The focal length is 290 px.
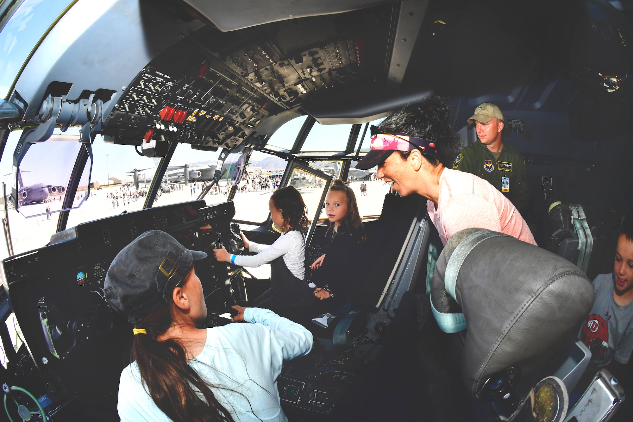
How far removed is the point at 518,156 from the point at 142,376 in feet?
4.37

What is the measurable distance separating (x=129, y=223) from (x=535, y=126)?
174 centimetres

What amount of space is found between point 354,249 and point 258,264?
2.21ft

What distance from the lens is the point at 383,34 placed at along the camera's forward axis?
1.11 meters

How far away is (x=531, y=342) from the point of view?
48 centimetres

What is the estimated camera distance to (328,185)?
6.43 ft

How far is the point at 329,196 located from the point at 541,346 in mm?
1547

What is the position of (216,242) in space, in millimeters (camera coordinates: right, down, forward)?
(-667, 214, 1922)

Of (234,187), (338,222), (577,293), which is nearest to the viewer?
(577,293)

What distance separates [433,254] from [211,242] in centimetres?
138

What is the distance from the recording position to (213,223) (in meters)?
1.90

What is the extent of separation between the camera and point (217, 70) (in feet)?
4.32

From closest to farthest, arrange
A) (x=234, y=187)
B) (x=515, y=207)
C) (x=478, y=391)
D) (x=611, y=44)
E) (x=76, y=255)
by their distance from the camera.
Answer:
1. (x=478, y=391)
2. (x=611, y=44)
3. (x=515, y=207)
4. (x=76, y=255)
5. (x=234, y=187)

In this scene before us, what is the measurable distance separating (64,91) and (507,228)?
1735 mm

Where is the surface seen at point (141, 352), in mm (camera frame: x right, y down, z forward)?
(-528, 428, 866)

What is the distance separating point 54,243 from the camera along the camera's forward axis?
48.3 inches

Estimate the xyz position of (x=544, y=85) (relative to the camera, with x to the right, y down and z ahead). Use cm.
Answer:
(67, -37, 85)

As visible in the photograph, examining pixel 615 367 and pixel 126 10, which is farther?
pixel 126 10

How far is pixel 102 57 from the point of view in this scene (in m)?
1.16

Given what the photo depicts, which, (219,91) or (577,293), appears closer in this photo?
(577,293)

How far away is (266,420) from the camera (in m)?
0.94

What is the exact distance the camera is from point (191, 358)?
0.88 metres

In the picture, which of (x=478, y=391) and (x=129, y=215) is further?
(x=129, y=215)
